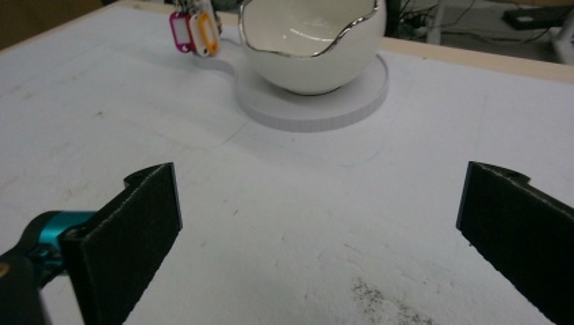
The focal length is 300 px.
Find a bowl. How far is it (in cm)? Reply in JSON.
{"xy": [309, 38], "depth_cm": 31.9}
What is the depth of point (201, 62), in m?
0.374
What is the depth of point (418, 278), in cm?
17.9
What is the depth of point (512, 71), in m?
0.318
